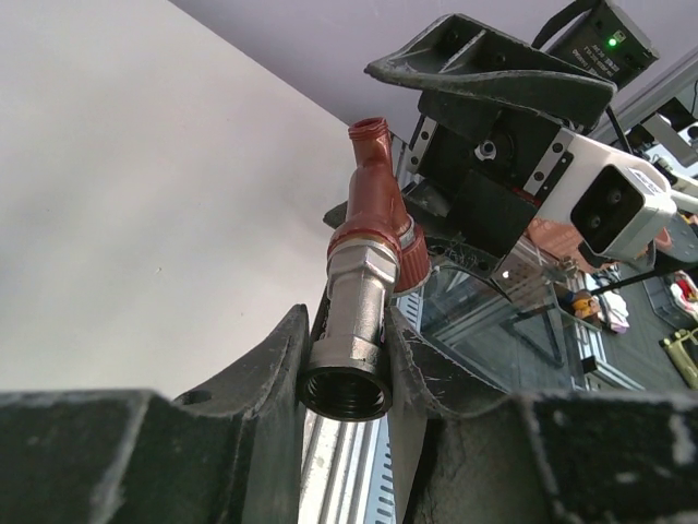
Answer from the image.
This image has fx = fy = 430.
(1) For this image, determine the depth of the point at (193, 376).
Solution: 40.0 cm
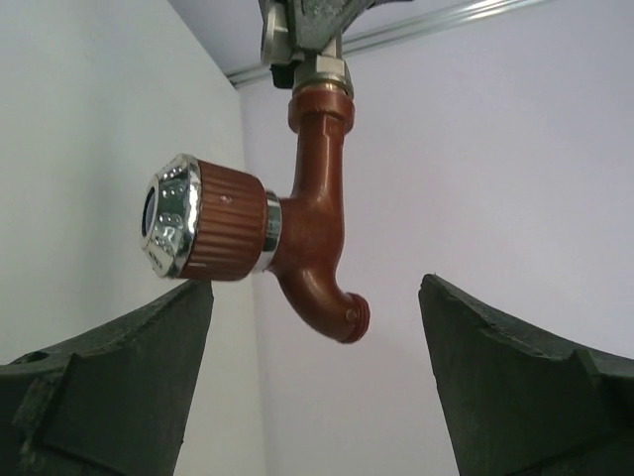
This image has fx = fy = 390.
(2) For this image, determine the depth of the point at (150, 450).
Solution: 9.5 cm
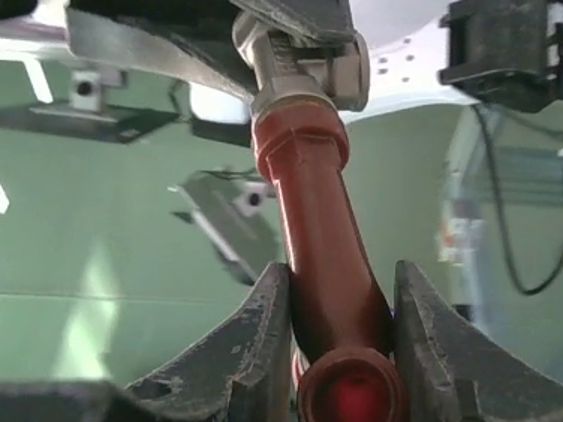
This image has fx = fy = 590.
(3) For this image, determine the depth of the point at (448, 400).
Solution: 6.5 cm
